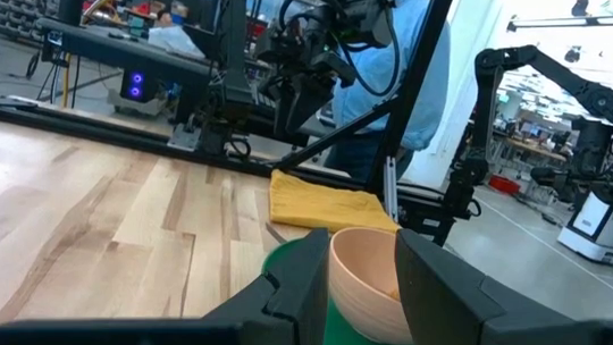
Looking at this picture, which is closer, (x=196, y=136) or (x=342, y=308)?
(x=342, y=308)

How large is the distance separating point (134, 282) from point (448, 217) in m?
0.777

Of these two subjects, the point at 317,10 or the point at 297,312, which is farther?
the point at 317,10

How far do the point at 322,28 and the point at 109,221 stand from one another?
1.164ft

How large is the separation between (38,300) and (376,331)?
0.908 feet

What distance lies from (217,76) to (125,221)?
13.39 inches

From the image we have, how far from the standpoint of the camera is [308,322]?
68 mm

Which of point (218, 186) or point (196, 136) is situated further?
point (196, 136)

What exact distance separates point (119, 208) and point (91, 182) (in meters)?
0.071

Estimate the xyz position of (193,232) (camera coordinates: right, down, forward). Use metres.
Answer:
(-0.135, 0.072, 0.450)

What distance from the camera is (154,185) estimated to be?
20.76 inches

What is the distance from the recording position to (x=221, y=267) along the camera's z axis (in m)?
0.404

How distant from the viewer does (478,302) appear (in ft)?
0.199

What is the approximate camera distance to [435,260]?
0.260 feet

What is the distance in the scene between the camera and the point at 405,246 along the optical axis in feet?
0.300

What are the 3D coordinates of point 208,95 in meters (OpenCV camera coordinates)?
(-0.180, -0.141, 0.692)

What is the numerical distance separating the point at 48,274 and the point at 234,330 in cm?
37.1

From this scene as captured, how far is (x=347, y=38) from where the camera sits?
51.1 centimetres

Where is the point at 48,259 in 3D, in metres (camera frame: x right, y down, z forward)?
(-0.233, 0.079, 0.344)

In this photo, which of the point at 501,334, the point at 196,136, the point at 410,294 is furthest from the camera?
the point at 196,136

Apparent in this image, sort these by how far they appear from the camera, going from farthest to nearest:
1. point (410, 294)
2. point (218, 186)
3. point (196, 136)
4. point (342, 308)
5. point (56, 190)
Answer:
point (196, 136)
point (218, 186)
point (56, 190)
point (342, 308)
point (410, 294)

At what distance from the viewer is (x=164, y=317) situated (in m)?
0.321

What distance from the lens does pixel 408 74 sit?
0.736 meters
